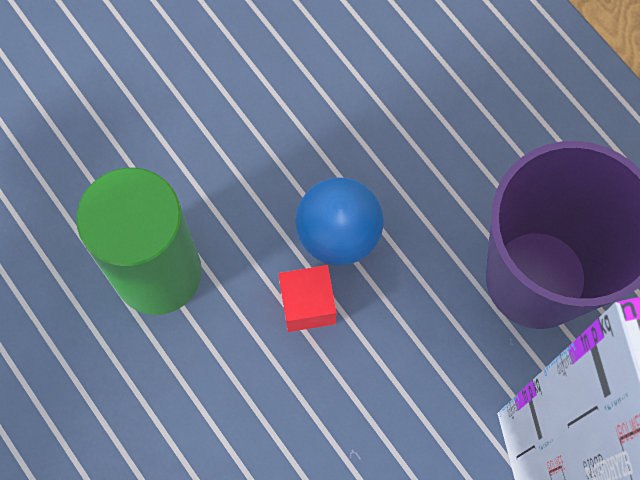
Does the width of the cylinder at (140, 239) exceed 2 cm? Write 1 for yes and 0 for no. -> 1
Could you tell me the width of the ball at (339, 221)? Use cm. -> 3.9
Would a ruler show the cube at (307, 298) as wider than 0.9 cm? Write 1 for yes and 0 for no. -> 1
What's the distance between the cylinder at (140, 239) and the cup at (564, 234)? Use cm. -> 19.8
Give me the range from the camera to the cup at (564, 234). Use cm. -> 49.8
